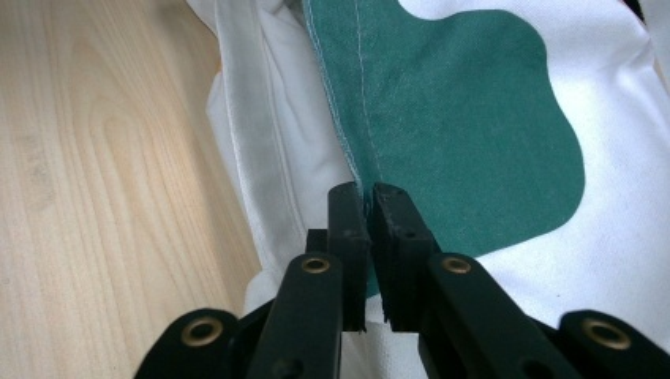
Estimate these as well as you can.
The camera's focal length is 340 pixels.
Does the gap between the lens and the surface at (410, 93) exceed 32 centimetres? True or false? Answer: False
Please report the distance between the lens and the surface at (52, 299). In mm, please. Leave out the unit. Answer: 133
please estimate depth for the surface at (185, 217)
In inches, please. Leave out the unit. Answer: 6.3
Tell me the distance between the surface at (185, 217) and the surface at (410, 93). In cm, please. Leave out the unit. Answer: 12.7
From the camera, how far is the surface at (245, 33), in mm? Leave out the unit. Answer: 170
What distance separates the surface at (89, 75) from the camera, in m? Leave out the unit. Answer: 0.175
